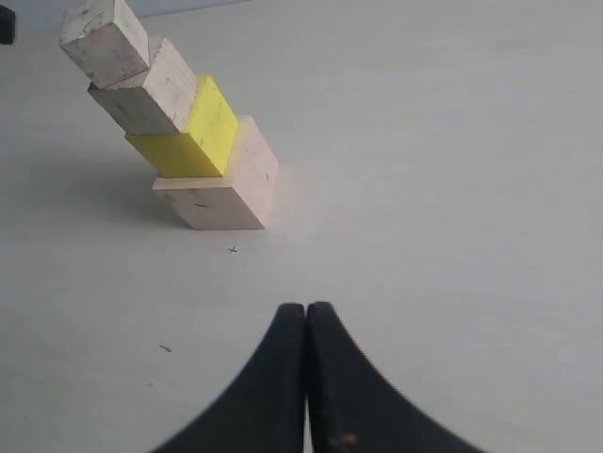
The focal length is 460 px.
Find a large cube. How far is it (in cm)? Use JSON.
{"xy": [152, 103], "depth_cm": 32.4}
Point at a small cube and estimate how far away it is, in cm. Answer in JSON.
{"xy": [236, 200], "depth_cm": 40.9}
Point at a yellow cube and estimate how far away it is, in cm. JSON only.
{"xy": [198, 151], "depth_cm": 36.7}
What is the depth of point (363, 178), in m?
0.447
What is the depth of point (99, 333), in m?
0.453
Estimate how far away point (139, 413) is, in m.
0.398
